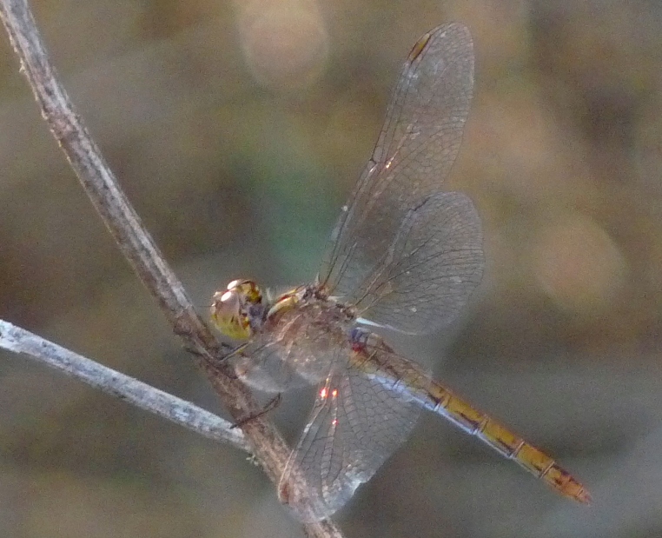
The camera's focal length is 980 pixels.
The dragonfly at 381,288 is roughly five centimetres across.
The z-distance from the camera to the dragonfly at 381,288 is nine centimetres.
